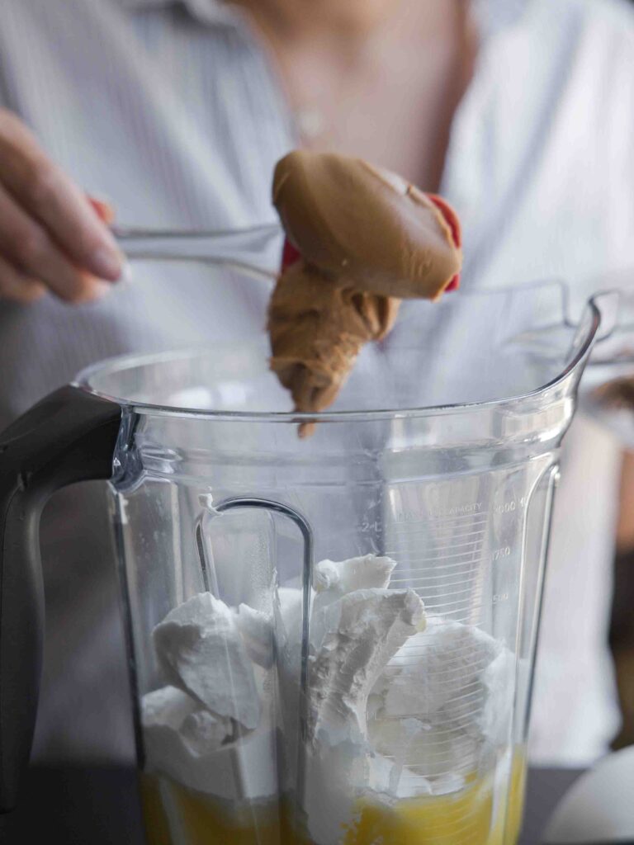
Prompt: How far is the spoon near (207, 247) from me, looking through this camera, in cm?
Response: 61.4 cm

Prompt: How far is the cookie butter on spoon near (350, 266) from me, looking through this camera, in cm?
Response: 49.4 cm

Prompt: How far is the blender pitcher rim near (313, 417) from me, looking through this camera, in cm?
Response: 43.9 cm

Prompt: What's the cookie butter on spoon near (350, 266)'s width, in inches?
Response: 2.2 in

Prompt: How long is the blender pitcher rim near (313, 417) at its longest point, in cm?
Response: 16.7 cm

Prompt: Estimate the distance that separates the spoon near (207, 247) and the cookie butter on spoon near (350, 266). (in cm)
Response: 13.6 cm

